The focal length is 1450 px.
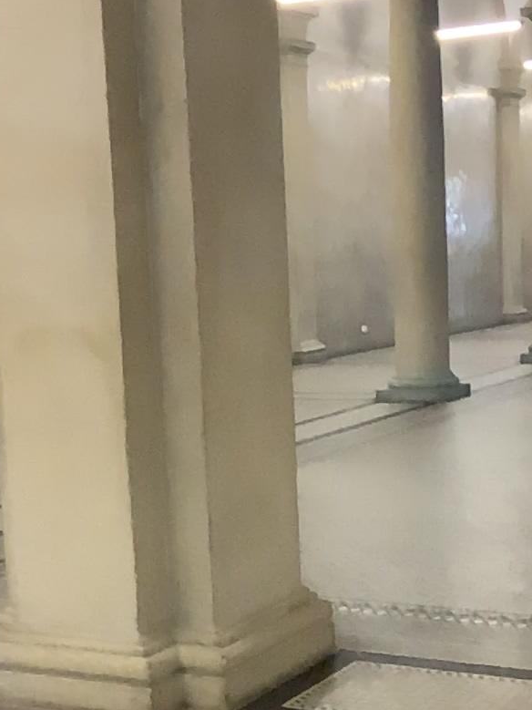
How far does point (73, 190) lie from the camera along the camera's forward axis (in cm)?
484

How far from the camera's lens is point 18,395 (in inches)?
197

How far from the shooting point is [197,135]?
4.94 metres

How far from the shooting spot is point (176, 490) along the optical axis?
488cm

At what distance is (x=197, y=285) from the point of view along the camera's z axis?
4968 millimetres

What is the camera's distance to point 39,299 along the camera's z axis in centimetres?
492
